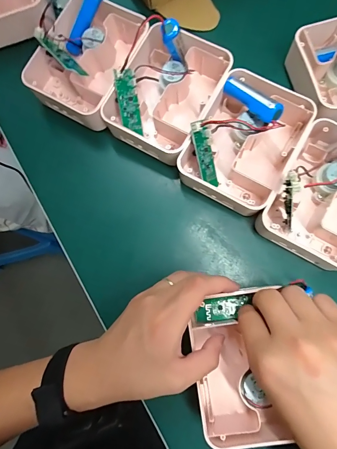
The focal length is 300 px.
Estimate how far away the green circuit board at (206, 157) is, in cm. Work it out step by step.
Edge pixels: (198, 121), (208, 183)
Actual size: about 6.4 cm
Size in the image = sqrt((208 - 198)^2 + (183 - 121)^2) = 63 px
Distance from the camera = focal length * actual size / size in the image = 300 * 6.4 / 63 = 30.5 cm
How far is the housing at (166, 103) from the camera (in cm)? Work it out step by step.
Edge pixels: (200, 37), (133, 147)
Actual size: about 14.1 cm
Size in the image = sqrt((200 - 133)^2 + (147 - 37)^2) = 129 px
Distance from the camera = focal length * actual size / size in the image = 300 * 14.1 / 129 = 32.8 cm
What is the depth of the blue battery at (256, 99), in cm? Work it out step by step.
Edge pixels: (224, 85), (280, 117)
Actual size: about 6.4 cm
Size in the image = sqrt((280 - 224)^2 + (117 - 85)^2) = 64 px
Distance from the camera = focal length * actual size / size in the image = 300 * 6.4 / 64 = 30.0 cm
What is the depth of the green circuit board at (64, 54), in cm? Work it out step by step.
Edge pixels: (36, 28), (85, 75)
Actual size: about 7.1 cm
Size in the image = sqrt((85 - 36)^2 + (75 - 28)^2) = 68 px
Distance from the camera = focal length * actual size / size in the image = 300 * 7.1 / 68 = 31.3 cm
